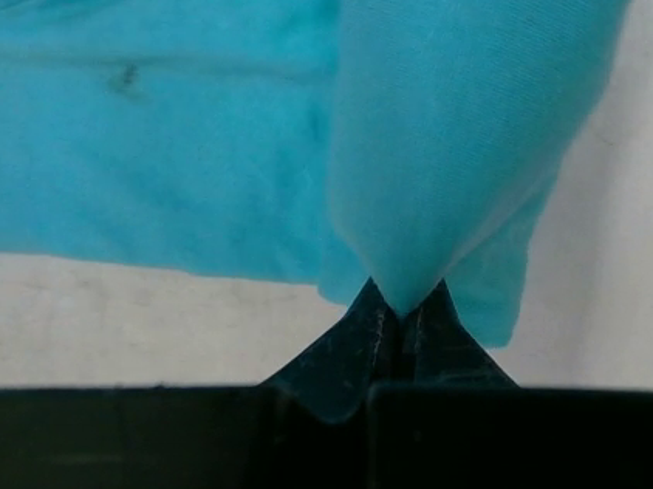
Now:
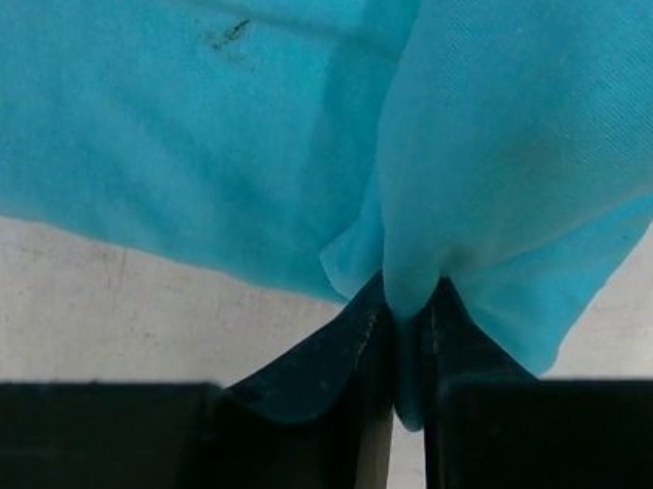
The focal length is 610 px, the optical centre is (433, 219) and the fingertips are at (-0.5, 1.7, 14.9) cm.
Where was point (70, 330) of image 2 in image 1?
[88, 336]
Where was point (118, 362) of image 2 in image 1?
[129, 360]
